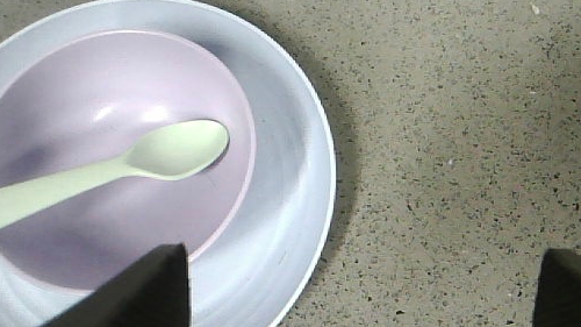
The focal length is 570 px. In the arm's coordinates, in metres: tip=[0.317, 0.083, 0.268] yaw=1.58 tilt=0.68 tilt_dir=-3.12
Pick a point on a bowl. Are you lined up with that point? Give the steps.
Bowl: at (74, 109)
Going straight down, the gripper lands at: (363, 311)
Offset right in the picture ≈ -0.166 m
Offset up in the picture ≈ 0.109 m
Picture right, in the arm's axes = (cos(yaw), sin(yaw)) = (cos(1.58), sin(1.58)) = (-0.009, 1.000)
Picture up, in the arm's axes = (-sin(yaw), cos(yaw)) = (-1.000, -0.009)
Move = offset right · picture right + offset up · picture up = -0.166 · (-0.009, 1.000) + 0.109 · (-1.000, -0.009) = (-0.108, -0.167) m
New position = tip + move = (0.317, 0.083) + (-0.108, -0.167) = (0.209, -0.084) m
Distance to move = √((-0.108)² + (-0.167)²) = 0.199 m
Lined up (within 0.02 m)? 0.199 ≥ 0.02, so no
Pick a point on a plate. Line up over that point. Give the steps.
Plate: at (250, 276)
Going straight down, the gripper lands at: (363, 311)
Offset right in the picture ≈ -0.061 m
Offset up in the picture ≈ 0.018 m
Picture right, in the arm's axes = (cos(yaw), sin(yaw)) = (cos(1.58), sin(1.58)) = (-0.009, 1.000)
Picture up, in the arm's axes = (-sin(yaw), cos(yaw)) = (-1.000, -0.009)
Move = offset right · picture right + offset up · picture up = -0.061 · (-0.009, 1.000) + 0.018 · (-1.000, -0.009) = (-0.017, -0.061) m
New position = tip + move = (0.317, 0.083) + (-0.017, -0.061) = (0.300, 0.022) m
Distance to move = √((-0.017)² + (-0.061)²) = 0.063 m
Lined up already (within 0.02 m)? 0.063 ≥ 0.02, so no
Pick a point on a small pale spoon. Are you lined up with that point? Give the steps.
Small pale spoon: at (173, 151)
Going straight down, the gripper lands at: (363, 311)
Offset right in the picture ≈ -0.106 m
Offset up in the picture ≈ 0.083 m
Picture right, in the arm's axes = (cos(yaw), sin(yaw)) = (cos(1.58), sin(1.58)) = (-0.009, 1.000)
Picture up, in the arm's axes = (-sin(yaw), cos(yaw)) = (-1.000, -0.009)
Move = offset right · picture right + offset up · picture up = -0.106 · (-0.009, 1.000) + 0.083 · (-1.000, -0.009) = (-0.082, -0.107) m
New position = tip + move = (0.317, 0.083) + (-0.082, -0.107) = (0.235, -0.024) m
Distance to move = √((-0.082)² + (-0.107)²) = 0.135 m
Lined up (within 0.02 m)? 0.135 ≥ 0.02, so no
